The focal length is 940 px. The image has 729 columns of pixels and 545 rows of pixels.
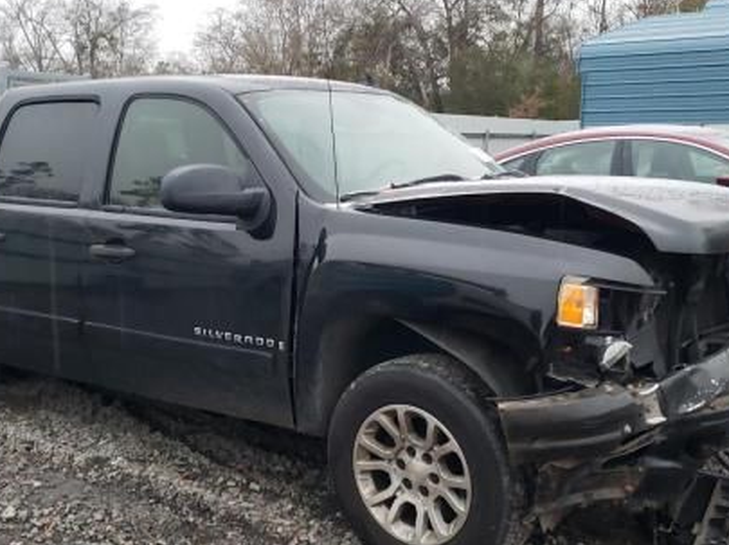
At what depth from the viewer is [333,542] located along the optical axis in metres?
3.67

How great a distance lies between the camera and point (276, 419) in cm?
386

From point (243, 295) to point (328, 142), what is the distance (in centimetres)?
77

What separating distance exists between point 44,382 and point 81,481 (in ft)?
5.29

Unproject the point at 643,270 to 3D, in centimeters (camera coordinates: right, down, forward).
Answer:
(89, 0, 305)

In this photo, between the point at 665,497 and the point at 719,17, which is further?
the point at 719,17

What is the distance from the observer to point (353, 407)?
3452mm

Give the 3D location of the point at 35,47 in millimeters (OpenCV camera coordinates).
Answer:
(-15385, -10496, 43909)

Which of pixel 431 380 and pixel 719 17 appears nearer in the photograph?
pixel 431 380

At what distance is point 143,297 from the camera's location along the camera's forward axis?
415 cm

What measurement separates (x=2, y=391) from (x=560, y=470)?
3.84 m

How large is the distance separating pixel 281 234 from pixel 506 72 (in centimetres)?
2801

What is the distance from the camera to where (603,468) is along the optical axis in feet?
10.1

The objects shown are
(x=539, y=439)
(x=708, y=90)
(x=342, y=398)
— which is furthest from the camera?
(x=708, y=90)

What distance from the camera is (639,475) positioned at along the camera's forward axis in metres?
3.06

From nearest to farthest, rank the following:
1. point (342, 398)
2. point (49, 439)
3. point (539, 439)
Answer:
1. point (539, 439)
2. point (342, 398)
3. point (49, 439)

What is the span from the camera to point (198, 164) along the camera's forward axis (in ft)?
12.7

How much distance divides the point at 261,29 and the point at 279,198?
1309 inches

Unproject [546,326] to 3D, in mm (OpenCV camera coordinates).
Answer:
(582, 175, 3048)

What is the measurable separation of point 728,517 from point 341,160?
2.03 m

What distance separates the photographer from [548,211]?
3.34 m

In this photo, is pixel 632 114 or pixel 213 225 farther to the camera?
pixel 632 114

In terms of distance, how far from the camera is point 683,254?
10.4 feet
